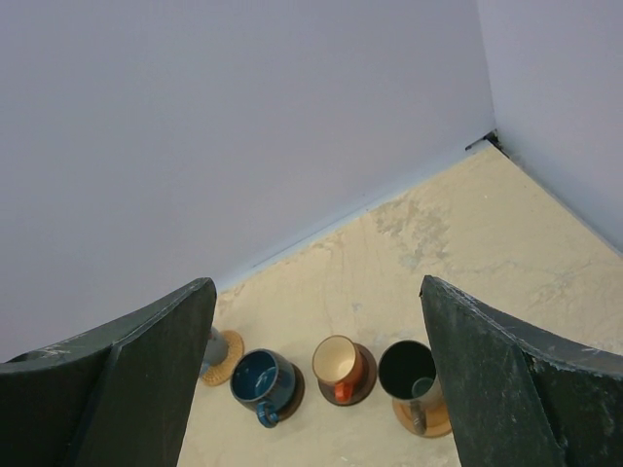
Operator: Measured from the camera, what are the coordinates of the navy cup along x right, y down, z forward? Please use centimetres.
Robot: [-7.8, 18.9, 57.5]
